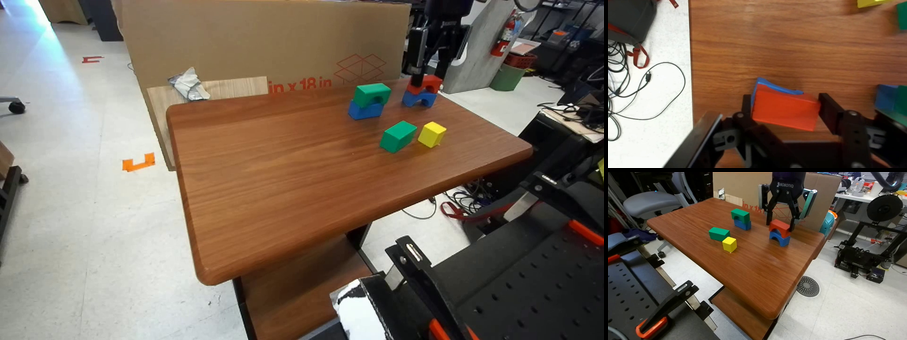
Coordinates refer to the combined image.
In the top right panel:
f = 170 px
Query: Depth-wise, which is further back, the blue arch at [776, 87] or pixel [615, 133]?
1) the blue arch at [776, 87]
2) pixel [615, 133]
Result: 2) pixel [615, 133]
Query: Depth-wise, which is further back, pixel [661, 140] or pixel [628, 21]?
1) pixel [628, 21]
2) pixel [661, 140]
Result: 2) pixel [661, 140]
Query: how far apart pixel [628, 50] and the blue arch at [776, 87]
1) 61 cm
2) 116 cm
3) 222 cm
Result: 2) 116 cm
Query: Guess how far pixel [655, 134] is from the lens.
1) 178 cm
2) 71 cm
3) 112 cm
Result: 3) 112 cm
